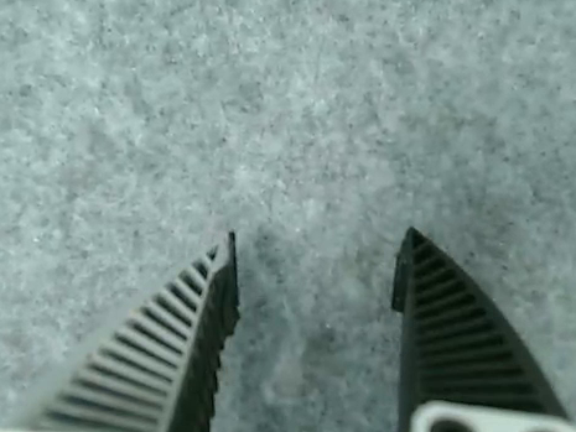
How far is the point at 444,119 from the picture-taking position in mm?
143

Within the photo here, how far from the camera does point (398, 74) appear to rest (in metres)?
0.141

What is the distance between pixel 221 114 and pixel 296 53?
24 mm

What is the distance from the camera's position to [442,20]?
0.463 feet

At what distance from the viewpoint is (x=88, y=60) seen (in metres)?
0.130

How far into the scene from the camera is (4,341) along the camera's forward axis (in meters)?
0.132

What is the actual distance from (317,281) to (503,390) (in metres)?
0.061

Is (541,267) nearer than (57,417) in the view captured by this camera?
No

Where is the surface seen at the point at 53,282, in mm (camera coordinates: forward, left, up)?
(133, 55, -16)

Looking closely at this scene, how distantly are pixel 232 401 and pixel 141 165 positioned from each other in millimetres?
62

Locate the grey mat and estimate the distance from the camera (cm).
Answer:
(271, 40), 13.5 cm

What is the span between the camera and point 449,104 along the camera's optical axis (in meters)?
0.143

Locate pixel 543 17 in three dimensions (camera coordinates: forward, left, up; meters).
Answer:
(0.145, -0.067, 0.052)

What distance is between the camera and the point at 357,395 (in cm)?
14.6

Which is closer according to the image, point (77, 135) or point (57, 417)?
point (57, 417)

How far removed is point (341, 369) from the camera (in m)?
0.145

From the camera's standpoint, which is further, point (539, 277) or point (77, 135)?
point (539, 277)

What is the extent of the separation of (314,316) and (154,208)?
0.157 feet
